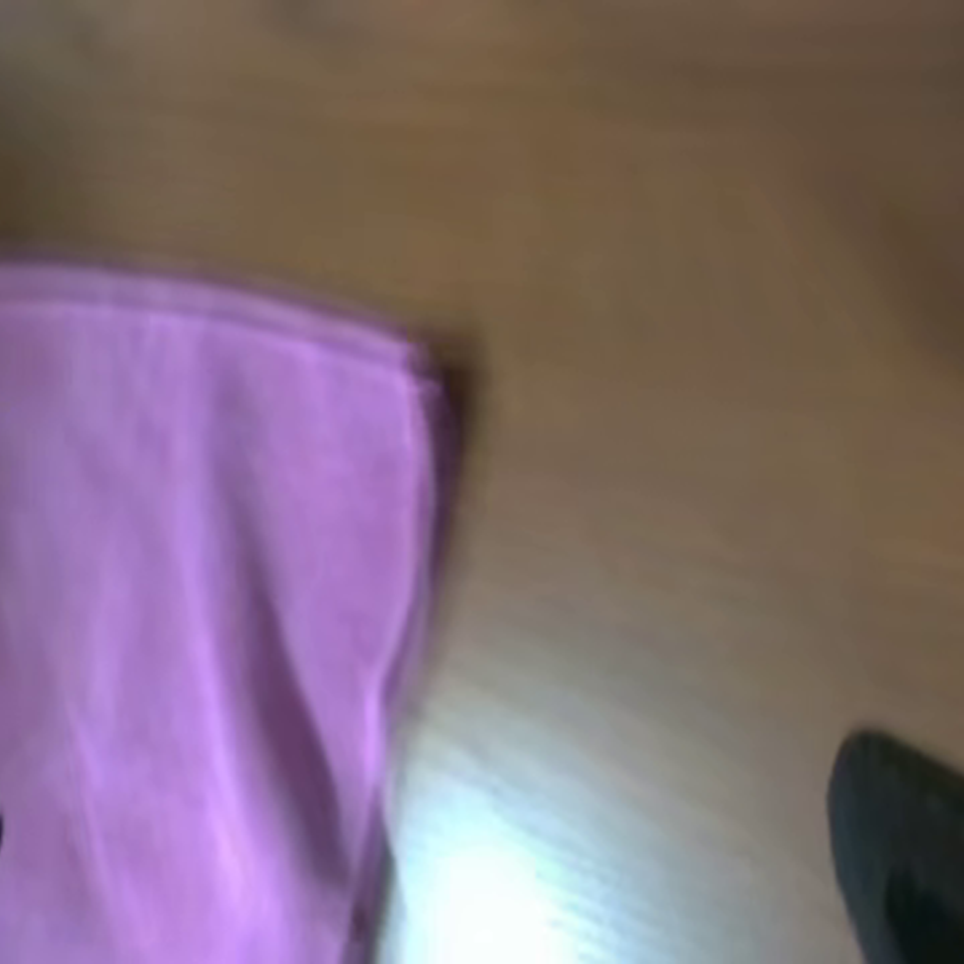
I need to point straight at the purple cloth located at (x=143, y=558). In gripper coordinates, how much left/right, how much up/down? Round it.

Move 9 centimeters to the left and 9 centimeters down.

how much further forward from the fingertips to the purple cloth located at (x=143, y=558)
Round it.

20 centimeters in the pointing direction.

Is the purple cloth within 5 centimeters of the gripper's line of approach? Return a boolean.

false

